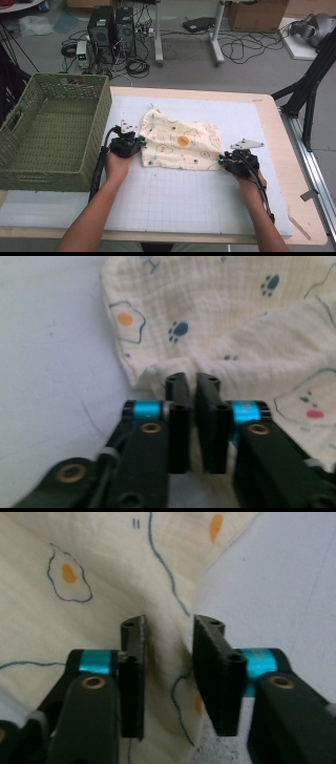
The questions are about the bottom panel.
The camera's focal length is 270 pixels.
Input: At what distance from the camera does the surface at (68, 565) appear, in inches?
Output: Looks like 4.7 inches.
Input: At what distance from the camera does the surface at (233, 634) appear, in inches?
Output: Looks like 5.0 inches.
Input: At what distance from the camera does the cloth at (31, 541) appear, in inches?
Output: Looks like 5.0 inches.
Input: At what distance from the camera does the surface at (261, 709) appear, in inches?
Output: Looks like 2.6 inches.
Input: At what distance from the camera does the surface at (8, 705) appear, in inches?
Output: Looks like 3.8 inches.
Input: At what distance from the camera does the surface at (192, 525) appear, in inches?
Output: Looks like 5.3 inches.
